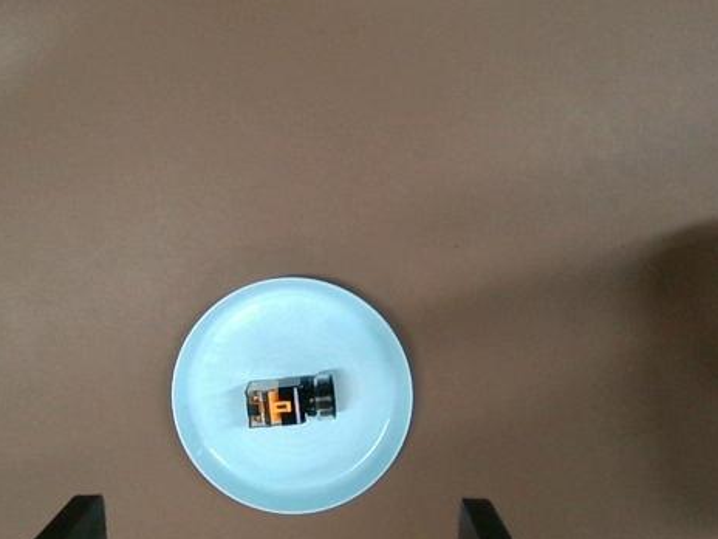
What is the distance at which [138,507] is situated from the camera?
466 mm

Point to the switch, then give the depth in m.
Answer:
[290, 401], 0.436 m

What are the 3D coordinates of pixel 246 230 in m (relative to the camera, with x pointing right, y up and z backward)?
(-0.088, 0.030, -0.466)

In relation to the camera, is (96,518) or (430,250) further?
(430,250)

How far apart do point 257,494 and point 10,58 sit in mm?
388

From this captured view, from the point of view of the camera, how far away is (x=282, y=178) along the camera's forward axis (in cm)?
46.6

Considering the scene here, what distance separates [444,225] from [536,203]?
2.88 inches

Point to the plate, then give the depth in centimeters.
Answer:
[283, 321], 46.1 centimeters

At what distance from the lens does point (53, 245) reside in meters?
0.455

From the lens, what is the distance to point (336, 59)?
1.531 feet

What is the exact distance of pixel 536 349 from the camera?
48.4cm

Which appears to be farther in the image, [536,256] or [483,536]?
[536,256]

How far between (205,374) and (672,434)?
379mm

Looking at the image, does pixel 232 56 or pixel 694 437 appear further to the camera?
pixel 694 437

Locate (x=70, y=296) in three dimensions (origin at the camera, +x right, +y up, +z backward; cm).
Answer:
(-22.7, -2.1, -45.7)

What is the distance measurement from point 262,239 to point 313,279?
51 mm

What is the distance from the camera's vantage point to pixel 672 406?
1.619 ft

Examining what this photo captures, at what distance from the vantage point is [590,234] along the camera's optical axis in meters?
0.484

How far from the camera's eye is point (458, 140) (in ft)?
1.557
